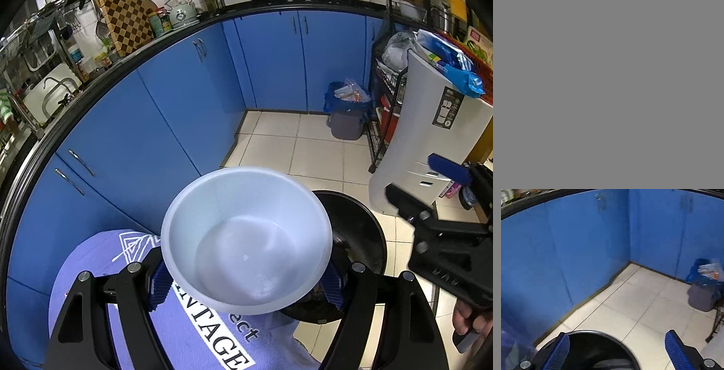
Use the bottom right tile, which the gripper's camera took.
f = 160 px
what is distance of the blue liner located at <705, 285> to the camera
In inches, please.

about 32.2 in

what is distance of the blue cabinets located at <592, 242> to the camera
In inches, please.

about 37.4 in

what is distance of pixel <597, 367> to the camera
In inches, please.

about 16.0 in

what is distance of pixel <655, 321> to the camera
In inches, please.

about 36.5 in

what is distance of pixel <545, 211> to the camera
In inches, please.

about 24.6 in

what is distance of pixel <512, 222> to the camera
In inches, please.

about 20.3 in

